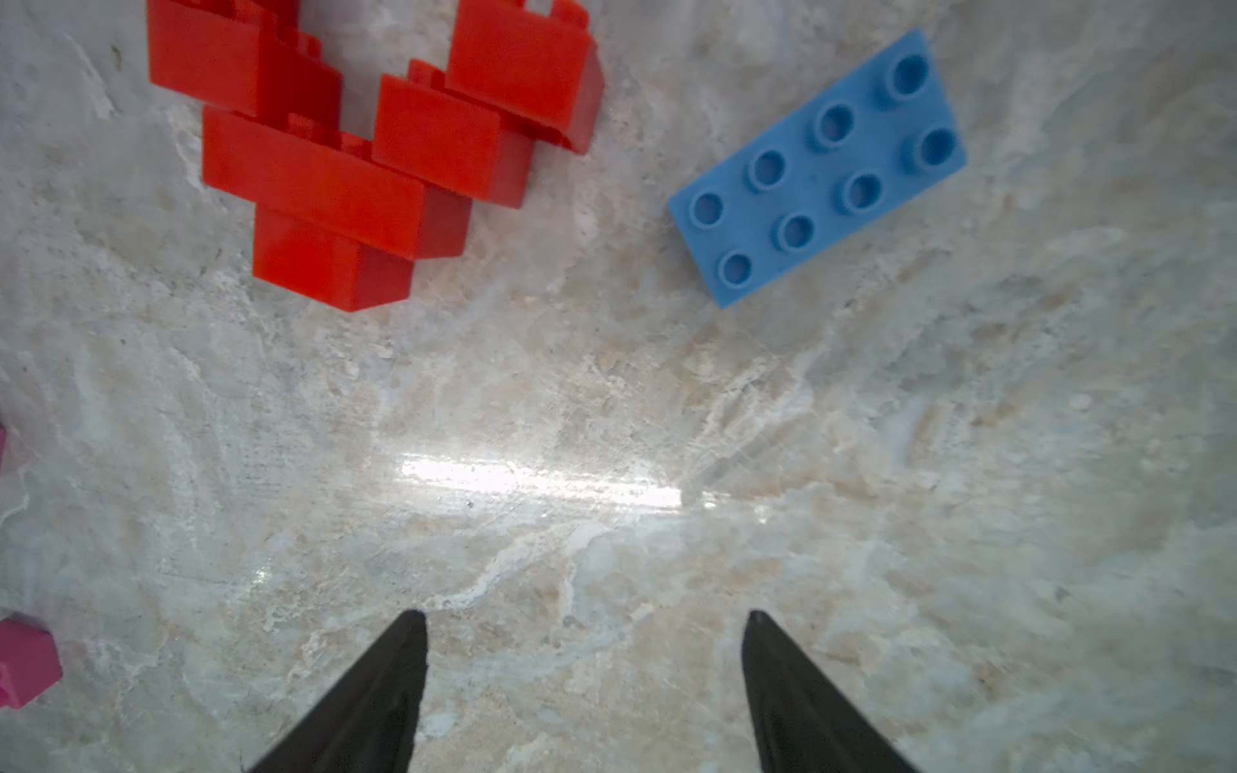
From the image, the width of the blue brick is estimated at 3.2 cm.
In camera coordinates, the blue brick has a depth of 10.8 cm.
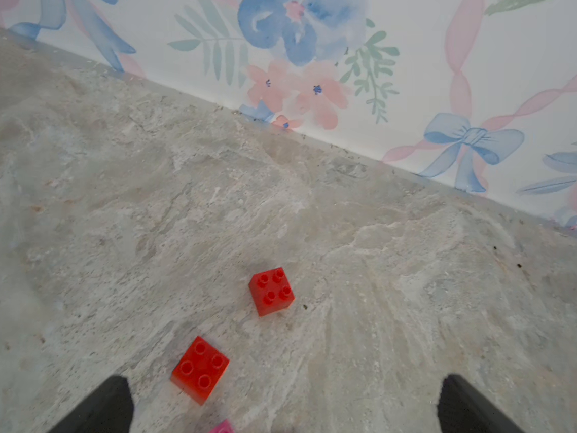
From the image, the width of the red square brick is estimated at 3.1 cm.
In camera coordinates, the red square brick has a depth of 25.4 cm.
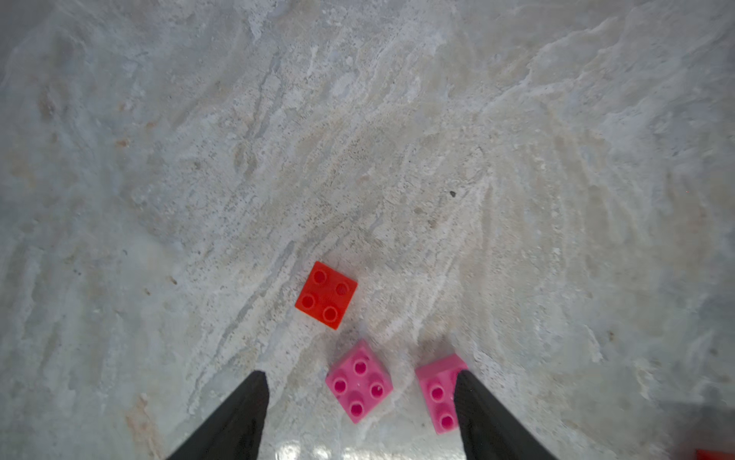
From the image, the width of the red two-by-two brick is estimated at 3.1 cm.
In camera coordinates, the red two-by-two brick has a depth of 16.6 cm.
